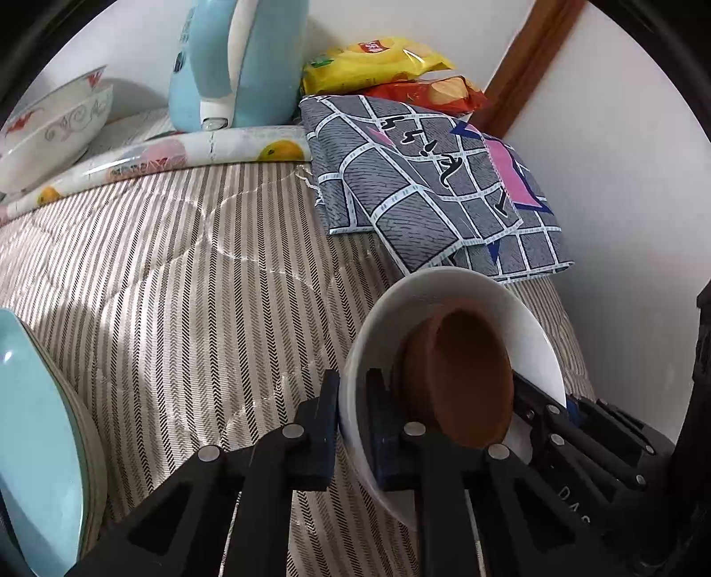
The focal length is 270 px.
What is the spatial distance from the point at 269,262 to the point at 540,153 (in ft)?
1.54

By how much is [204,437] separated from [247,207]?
156mm

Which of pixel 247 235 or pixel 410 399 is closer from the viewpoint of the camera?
pixel 410 399

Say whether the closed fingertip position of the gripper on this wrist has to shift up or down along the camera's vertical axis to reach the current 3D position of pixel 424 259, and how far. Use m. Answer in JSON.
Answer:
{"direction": "up", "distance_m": 0.060}

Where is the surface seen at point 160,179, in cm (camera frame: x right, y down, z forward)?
(-16.3, -11.1, 17.1)

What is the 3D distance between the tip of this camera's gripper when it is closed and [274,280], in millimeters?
76

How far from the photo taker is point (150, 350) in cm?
11.9

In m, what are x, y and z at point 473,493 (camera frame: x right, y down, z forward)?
(0.037, 0.057, 0.063)

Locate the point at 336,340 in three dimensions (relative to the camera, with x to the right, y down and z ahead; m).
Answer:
(-0.009, 0.018, 0.154)

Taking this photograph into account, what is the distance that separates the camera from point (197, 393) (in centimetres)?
11.8

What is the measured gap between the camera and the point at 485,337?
4.96 inches

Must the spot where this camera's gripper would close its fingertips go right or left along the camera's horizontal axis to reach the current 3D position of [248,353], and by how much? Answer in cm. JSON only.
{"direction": "left", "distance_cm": 5.3}

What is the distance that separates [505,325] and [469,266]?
0.08 m

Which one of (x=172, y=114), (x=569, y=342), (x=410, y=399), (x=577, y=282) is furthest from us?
(x=577, y=282)

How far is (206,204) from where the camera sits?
0.566 feet

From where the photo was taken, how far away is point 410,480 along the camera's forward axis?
6.5 cm

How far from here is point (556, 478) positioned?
61mm

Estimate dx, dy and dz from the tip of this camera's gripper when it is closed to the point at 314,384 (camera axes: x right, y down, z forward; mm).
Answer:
(-19, 5, 8)

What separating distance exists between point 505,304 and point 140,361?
200mm

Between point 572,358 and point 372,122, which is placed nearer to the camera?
point 372,122

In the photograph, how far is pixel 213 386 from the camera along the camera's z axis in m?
0.12

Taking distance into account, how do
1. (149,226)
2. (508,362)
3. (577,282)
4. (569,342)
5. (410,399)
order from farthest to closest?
1. (577,282)
2. (569,342)
3. (149,226)
4. (508,362)
5. (410,399)

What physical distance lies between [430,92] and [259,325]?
0.27 m

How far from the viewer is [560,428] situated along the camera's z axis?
88 mm

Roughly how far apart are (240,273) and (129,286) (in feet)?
0.25

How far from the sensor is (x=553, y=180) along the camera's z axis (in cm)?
32.0

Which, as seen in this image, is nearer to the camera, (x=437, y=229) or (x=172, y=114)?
(x=437, y=229)
